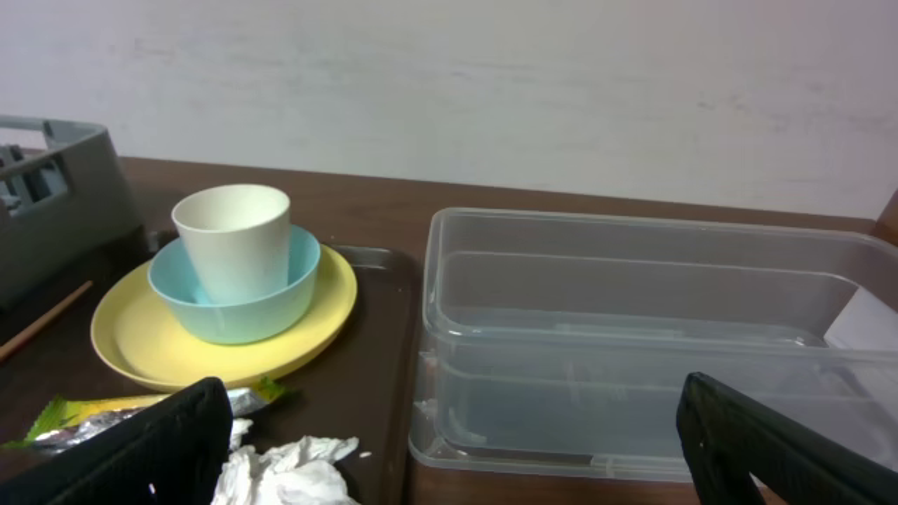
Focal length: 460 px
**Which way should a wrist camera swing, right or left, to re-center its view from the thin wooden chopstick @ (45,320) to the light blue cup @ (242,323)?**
right

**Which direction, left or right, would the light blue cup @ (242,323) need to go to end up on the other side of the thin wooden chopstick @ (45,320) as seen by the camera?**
left

